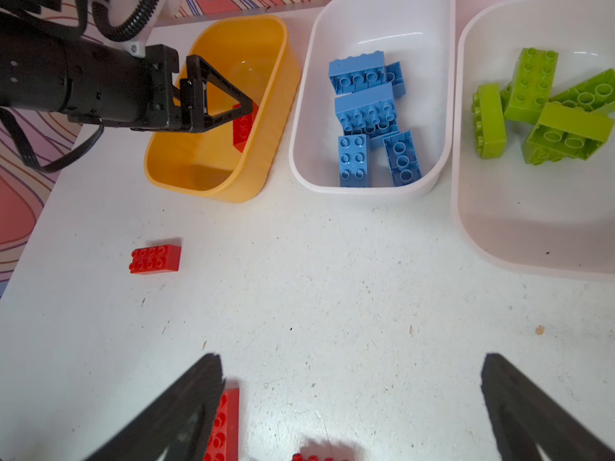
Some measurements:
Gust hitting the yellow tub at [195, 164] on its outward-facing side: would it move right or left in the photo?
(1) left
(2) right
(2) right
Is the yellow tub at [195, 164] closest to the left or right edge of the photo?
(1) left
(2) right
(1) left
